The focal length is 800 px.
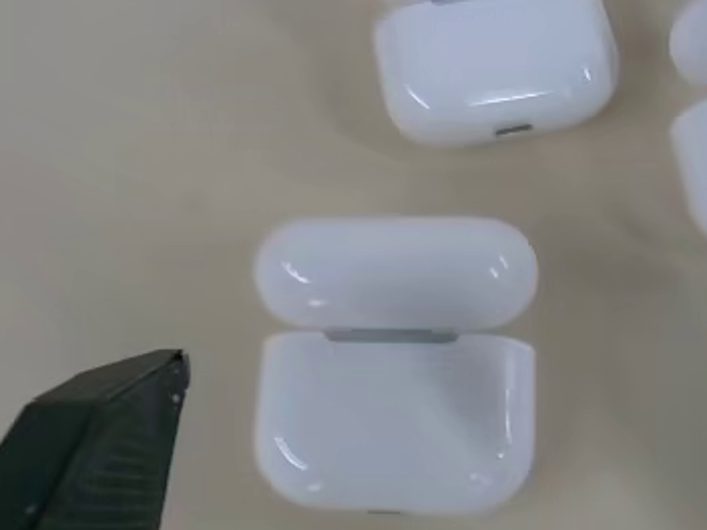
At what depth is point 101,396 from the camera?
0.076 m

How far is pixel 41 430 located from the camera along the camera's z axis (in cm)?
7.1

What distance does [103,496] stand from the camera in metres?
0.072

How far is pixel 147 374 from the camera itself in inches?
3.43

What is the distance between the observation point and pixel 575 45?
16.6cm

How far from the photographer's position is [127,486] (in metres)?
0.078
